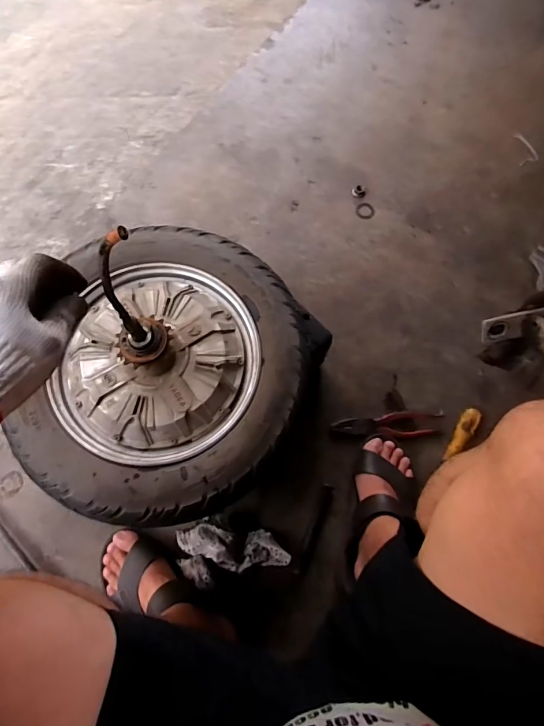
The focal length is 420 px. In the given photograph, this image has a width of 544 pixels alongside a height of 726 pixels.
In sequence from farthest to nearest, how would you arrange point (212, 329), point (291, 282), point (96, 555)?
point (291, 282) > point (96, 555) > point (212, 329)

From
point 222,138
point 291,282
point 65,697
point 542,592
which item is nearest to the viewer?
point 542,592

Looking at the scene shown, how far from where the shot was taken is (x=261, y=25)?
3.673ft

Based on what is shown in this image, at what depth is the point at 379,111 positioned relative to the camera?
3.275 feet

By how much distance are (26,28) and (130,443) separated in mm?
1409

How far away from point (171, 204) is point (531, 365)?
0.738 metres

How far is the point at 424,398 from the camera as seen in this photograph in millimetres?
788

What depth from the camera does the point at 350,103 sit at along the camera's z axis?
3.300ft

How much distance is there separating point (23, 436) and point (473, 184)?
969 millimetres

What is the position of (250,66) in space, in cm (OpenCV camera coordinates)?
(-5.1, -71.9, 102.2)

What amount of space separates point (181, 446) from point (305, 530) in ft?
0.954

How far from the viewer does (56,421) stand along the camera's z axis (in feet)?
1.683

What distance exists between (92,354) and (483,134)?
100.4 centimetres

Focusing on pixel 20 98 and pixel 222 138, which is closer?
pixel 222 138

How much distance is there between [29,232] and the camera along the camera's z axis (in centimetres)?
91.4

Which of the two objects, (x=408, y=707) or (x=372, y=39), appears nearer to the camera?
(x=408, y=707)

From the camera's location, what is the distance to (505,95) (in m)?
1.048

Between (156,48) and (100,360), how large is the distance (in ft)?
3.332

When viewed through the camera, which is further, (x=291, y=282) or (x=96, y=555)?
(x=291, y=282)

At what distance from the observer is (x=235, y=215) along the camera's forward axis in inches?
34.35

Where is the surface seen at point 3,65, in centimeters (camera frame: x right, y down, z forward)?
(-73.9, -81.8, 115.5)

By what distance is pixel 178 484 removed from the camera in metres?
0.485

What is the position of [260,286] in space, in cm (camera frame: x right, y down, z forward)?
(-1.5, -10.2, 56.5)
